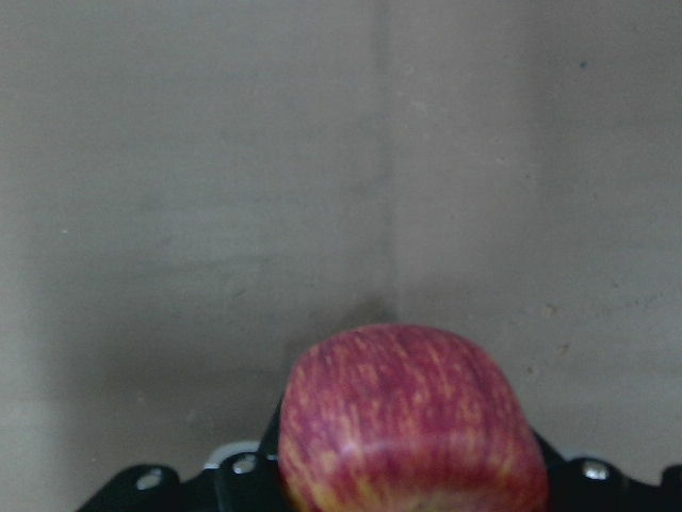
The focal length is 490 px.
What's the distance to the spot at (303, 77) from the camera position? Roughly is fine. approx. 0.15 m
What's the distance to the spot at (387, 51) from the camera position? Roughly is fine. approx. 0.15 m
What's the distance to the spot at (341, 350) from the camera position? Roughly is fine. approx. 0.12 m
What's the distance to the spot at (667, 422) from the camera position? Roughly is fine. approx. 0.16 m
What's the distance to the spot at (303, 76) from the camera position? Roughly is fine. approx. 0.15 m
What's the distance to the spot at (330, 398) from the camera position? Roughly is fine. approx. 0.11 m
